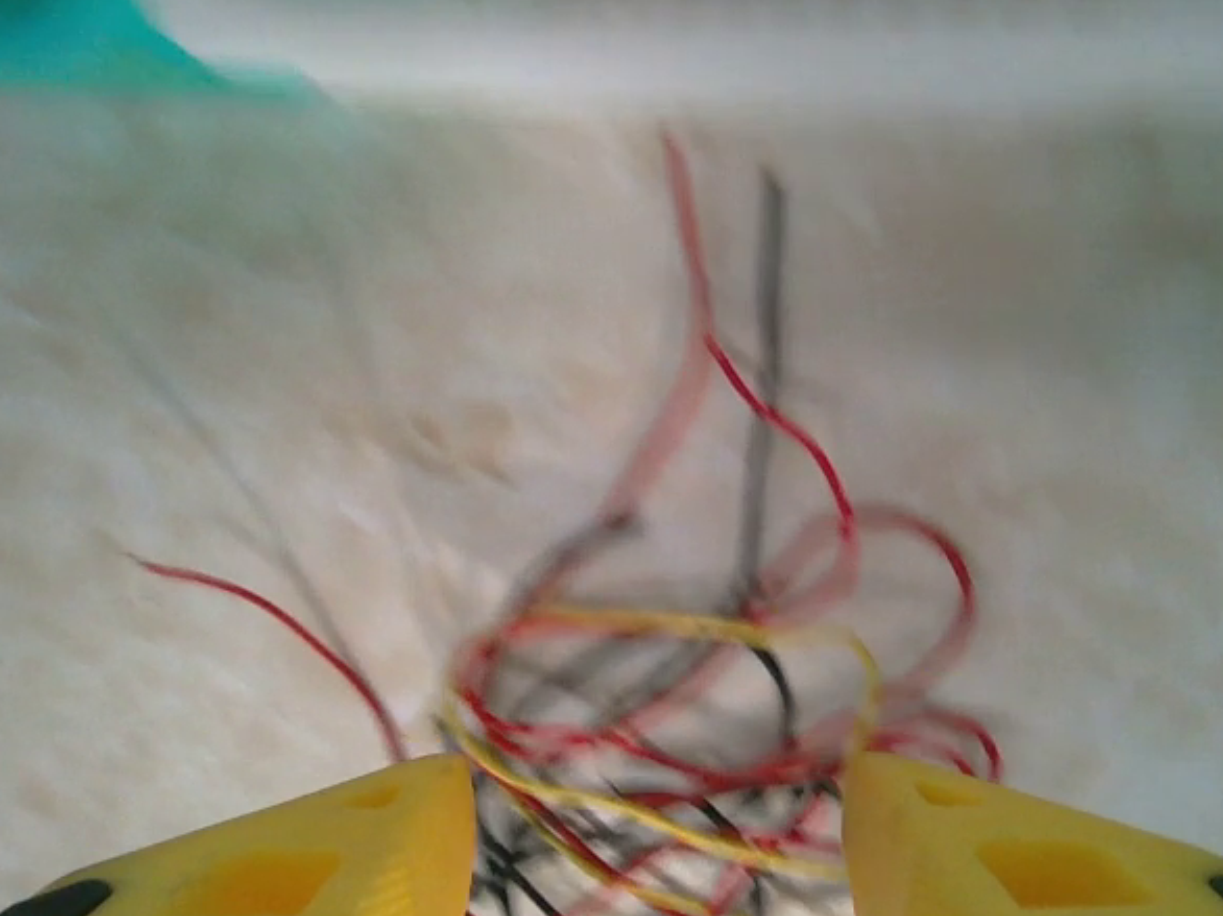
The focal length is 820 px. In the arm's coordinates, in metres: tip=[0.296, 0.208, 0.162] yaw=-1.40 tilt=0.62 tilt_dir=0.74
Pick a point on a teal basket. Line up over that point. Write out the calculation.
Teal basket: pixel (61, 32)
Going straight down, the gripper lands at: (845, 634)
Gap right in the image ≈ -0.170 m
Gap up in the image ≈ 0.153 m
Image right, in the arm's axes = (cos(yaw), sin(yaw)) = (cos(-1.40), sin(-1.40)) = (0.170, -0.985)
Image up, in the arm's axes = (-sin(yaw), cos(yaw)) = (0.985, 0.170)
Move = gap right · image right + gap up · image up = -0.170 · (0.170, -0.985) + 0.153 · (0.985, 0.170) = (0.122, 0.193) m
New position = tip + move = (0.296, 0.208) + (0.122, 0.193) = (0.418, 0.401) m
Length of the move = √(0.122² + 0.193²) = 0.228 m
Lined up already (within 0.02 m)? 0.228 ≥ 0.02, so no
